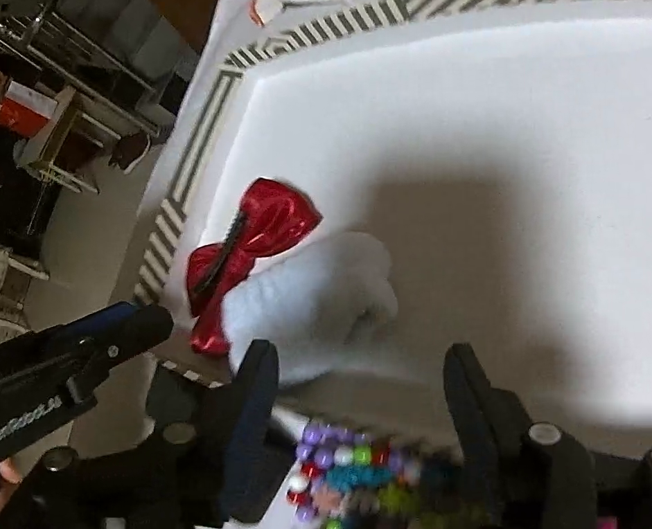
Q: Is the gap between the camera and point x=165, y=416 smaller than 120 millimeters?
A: no
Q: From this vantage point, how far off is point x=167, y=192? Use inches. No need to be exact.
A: 10 inches
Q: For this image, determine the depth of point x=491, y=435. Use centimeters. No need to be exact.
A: 8 centimeters
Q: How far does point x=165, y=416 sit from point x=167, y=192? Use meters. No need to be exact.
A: 0.14 meters
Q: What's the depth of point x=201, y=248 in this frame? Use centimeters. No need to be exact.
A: 26 centimeters
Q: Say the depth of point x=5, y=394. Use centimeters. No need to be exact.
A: 11 centimeters
